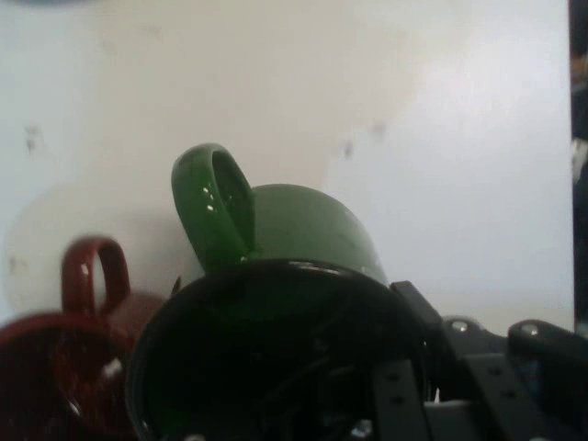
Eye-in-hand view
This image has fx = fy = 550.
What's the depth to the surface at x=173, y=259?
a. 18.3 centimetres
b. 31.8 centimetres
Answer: b
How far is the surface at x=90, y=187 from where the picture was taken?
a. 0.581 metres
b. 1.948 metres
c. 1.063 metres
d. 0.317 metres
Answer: d
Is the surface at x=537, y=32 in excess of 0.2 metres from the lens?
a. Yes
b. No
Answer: a
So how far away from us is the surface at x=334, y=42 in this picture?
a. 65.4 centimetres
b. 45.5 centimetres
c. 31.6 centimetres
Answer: c
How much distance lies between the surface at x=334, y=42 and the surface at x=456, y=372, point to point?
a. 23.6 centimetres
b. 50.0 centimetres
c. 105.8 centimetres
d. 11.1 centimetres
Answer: a
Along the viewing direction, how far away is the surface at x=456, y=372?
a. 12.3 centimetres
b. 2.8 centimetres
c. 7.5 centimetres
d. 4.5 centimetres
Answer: a
